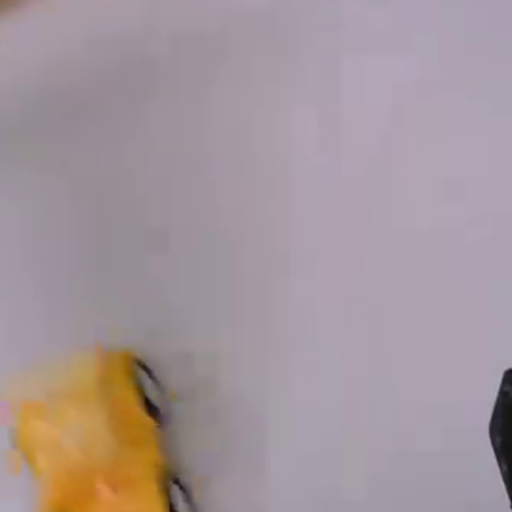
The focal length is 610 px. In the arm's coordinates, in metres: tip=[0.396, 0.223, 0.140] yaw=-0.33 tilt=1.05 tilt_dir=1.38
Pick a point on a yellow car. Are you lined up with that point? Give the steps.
Yellow car: pixel (87, 429)
Spot straight below the gripper: (313, 510)
Offset right in the image ≈ -0.082 m
Offset up in the image ≈ 0.027 m
Image right, in the arm's axes = (cos(yaw), sin(yaw)) = (cos(-0.33), sin(-0.33)) = (0.946, -0.324)
Image up, in the arm's axes = (-sin(yaw), cos(yaw)) = (0.324, 0.946)
Move = offset right × image right + offset up × image up = -0.082 × (0.946, -0.324) + 0.027 × (0.324, 0.946) = (-0.069, 0.052) m
New position = tip + move = (0.396, 0.223) + (-0.069, 0.052) = (0.327, 0.275) m
Distance to move = √((-0.069)² + 0.052²) = 0.086 m
Lined up (within 0.02 m)? 0.086 ≥ 0.02, so no
